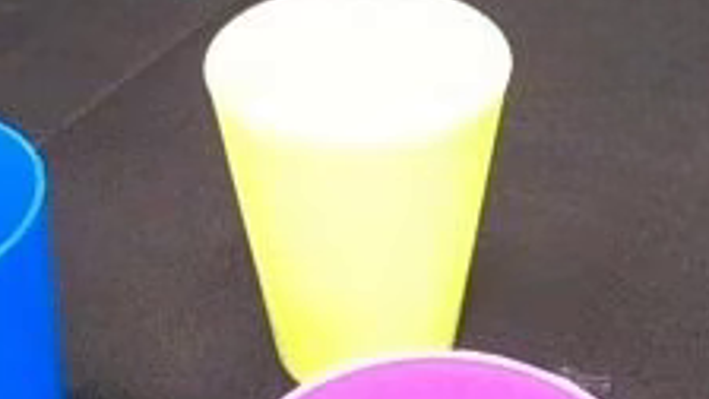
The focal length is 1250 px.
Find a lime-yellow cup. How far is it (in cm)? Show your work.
Pixel: (359, 93)
Endpoints: (241, 203), (495, 136)
Apparent span = √((495 − 241)² + (203 − 136)²) = 263 px
Real span ≈ 5.4 cm
Depth = focal length × real span / apparent span = 1250 × 5.4 / 263 = 25.7 cm
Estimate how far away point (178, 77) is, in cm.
41.1
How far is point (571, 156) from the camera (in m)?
0.37
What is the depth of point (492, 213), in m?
0.35
